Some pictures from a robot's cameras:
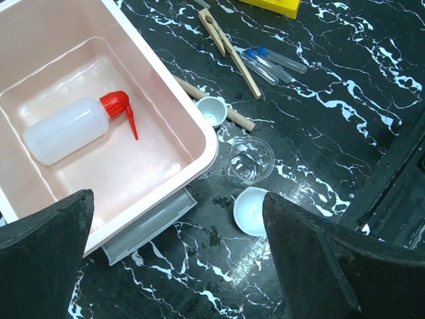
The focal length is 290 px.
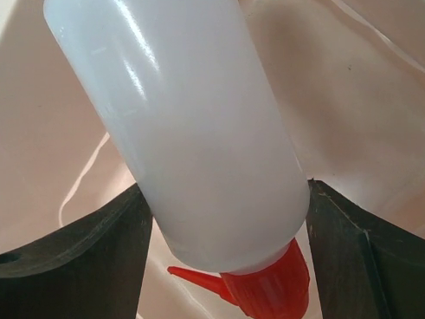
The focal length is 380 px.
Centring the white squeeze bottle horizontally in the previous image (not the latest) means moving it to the right.
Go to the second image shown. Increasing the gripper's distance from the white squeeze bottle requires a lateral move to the right.
